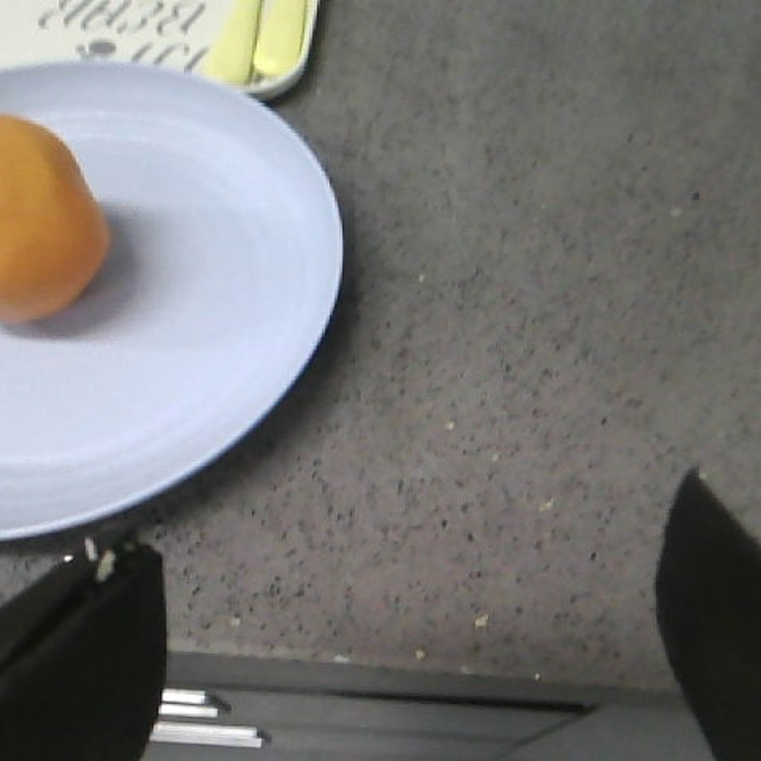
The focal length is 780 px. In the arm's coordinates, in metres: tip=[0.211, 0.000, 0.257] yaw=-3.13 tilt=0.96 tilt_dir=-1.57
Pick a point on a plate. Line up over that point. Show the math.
Plate: pixel (34, 428)
Where the gripper would land: (406, 741)
Gap right in the picture: about -0.133 m
Gap up in the picture: about 0.104 m
Picture right, in the arm's axes = (cos(yaw), sin(yaw)) = (cos(-3.13), sin(-3.13)) = (-1.000, -0.012)
Picture up, in the arm's axes = (-sin(yaw), cos(yaw)) = (0.012, -1.000)
Move = gap right * picture right + gap up * picture up = -0.133 * (-1.000, -0.012) + 0.104 * (0.012, -1.000) = (0.134, -0.102) m
Goal = tip + move = (0.211, 0.000) + (0.134, -0.102) = (0.345, -0.102) m
Distance to move = sqrt(0.134^2 + (-0.102)^2) = 0.168 m
Lined up before moving (within 0.02 m)? 0.168 >= 0.02, so no
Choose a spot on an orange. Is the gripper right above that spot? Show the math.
Orange: pixel (11, 229)
Where the gripper would land: (406, 741)
Gap right in the picture: about -0.124 m
Gap up in the picture: about 0.141 m
Picture right, in the arm's axes = (cos(yaw), sin(yaw)) = (cos(-3.13), sin(-3.13)) = (-1.000, -0.012)
Picture up, in the arm's axes = (-sin(yaw), cos(yaw)) = (0.012, -1.000)
Move = gap right * picture right + gap up * picture up = -0.124 * (-1.000, -0.012) + 0.141 * (0.012, -1.000) = (0.126, -0.140) m
Goal = tip + move = (0.211, 0.000) + (0.126, -0.140) = (0.337, -0.140) m
Distance to move = sqrt(0.126^2 + (-0.140)^2) = 0.188 m
Lined up (within 0.02 m)? 0.188 >= 0.02, so no
